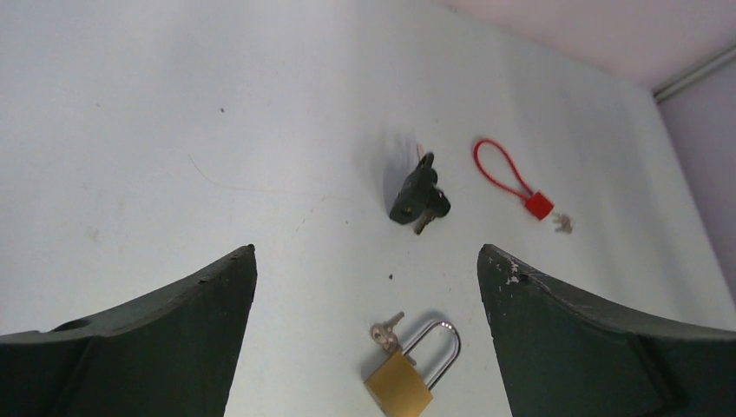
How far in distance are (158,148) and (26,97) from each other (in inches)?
4.44

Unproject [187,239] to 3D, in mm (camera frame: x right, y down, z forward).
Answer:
(-165, 28, 336)

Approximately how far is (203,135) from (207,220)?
0.303 feet

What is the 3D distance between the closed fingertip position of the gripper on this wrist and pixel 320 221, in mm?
249

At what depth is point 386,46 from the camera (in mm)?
535

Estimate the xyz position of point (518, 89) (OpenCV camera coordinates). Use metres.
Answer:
(0.248, -0.201, 0.623)

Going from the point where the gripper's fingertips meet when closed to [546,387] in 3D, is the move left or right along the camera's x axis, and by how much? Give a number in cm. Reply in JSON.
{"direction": "right", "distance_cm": 4.5}

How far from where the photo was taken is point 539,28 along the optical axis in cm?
68.2

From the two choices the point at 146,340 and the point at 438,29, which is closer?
the point at 146,340

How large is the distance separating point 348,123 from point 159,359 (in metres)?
0.400

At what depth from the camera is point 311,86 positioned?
0.455 meters

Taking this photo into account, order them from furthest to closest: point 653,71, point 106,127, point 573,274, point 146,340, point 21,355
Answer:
1. point 653,71
2. point 573,274
3. point 106,127
4. point 146,340
5. point 21,355

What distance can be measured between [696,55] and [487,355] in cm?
78.1

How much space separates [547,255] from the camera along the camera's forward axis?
1.653 ft

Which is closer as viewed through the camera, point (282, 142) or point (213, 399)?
point (213, 399)

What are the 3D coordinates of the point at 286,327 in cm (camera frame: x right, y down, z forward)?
(-7.7, 10.9, 34.1)

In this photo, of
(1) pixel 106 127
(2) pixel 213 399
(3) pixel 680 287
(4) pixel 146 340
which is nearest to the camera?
(4) pixel 146 340

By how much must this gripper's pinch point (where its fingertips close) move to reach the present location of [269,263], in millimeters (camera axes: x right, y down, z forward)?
(-95, 33, 207)

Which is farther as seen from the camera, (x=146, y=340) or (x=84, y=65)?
(x=84, y=65)

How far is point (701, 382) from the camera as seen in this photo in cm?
5.2

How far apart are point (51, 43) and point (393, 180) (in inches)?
14.48

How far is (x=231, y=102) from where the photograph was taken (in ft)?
1.324

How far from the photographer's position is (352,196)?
0.420 m

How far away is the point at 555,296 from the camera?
3.58 inches

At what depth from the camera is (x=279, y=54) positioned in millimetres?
455

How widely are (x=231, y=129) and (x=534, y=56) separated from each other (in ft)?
1.861

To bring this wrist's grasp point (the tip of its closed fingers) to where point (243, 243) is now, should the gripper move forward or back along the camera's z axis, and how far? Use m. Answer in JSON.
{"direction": "forward", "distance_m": 0.204}
